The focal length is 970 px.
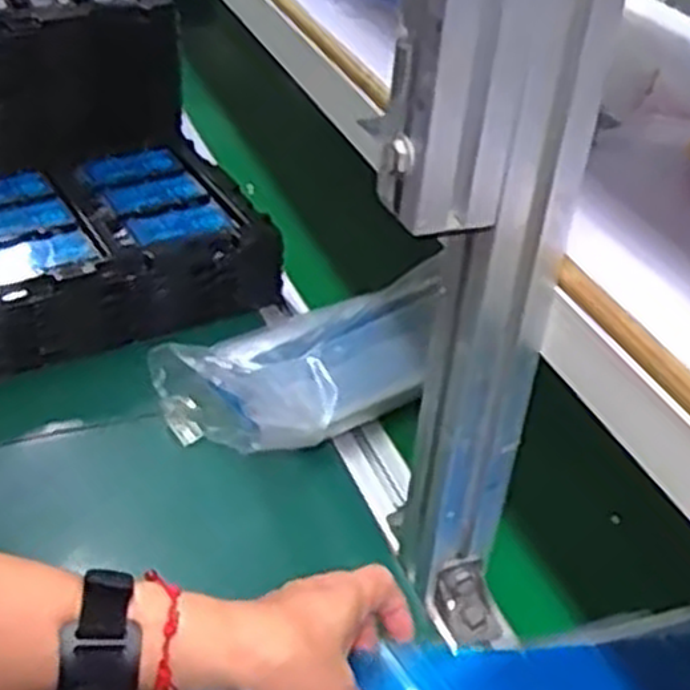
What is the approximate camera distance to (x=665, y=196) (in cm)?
60.8

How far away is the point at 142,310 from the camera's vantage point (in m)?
0.760

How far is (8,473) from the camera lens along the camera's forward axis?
673 mm

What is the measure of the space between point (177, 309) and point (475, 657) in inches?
14.80

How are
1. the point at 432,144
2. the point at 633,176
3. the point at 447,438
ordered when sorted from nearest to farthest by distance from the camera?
the point at 432,144 < the point at 447,438 < the point at 633,176

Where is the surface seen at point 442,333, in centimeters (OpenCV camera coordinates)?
(4.9, -0.6, 50.3)

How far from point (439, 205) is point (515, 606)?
352mm

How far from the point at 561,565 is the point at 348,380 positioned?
0.192 meters

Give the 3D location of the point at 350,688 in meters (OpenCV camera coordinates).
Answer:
(0.002, 0.165, 0.463)

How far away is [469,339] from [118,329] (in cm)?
36.8

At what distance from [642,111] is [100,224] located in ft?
1.386

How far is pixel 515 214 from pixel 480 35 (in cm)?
8.6

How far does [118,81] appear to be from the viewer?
0.910 metres

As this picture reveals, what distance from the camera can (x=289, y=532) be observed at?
26.84 inches

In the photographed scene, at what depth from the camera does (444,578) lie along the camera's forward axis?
1.850 ft

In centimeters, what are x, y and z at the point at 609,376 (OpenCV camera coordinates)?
(12.4, 1.5, 46.8)

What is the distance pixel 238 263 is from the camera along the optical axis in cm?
78.2

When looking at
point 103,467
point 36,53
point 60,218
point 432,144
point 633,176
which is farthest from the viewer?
point 36,53

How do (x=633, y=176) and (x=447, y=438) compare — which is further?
(x=633, y=176)

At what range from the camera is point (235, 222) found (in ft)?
2.616

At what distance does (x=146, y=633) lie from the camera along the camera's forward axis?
16.71 inches

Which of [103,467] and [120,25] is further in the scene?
[120,25]

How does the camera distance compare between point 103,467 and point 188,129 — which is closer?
point 103,467
